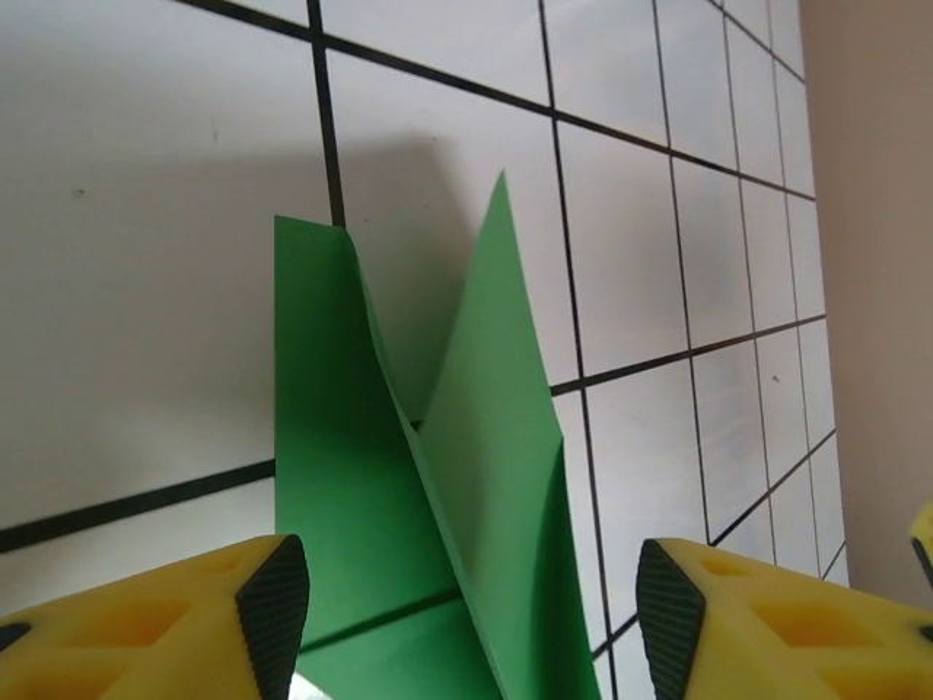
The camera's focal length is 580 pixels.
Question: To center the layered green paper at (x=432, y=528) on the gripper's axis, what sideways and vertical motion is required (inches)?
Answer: left: 0.4; down: 1.6

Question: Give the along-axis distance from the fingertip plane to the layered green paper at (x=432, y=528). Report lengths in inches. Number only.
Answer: 2.0

